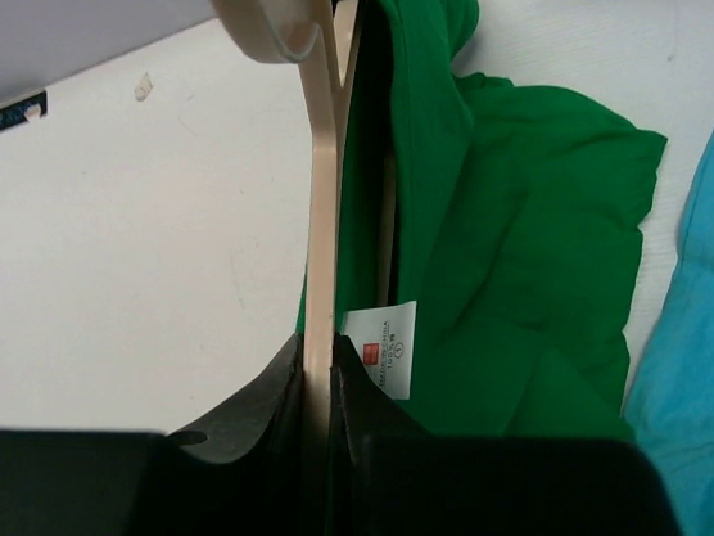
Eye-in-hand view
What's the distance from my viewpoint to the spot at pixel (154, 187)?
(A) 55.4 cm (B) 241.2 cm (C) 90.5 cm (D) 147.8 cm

(A)

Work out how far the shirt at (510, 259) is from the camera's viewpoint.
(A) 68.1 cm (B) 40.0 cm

(B)

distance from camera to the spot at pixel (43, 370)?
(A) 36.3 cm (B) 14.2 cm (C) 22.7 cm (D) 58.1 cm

(D)

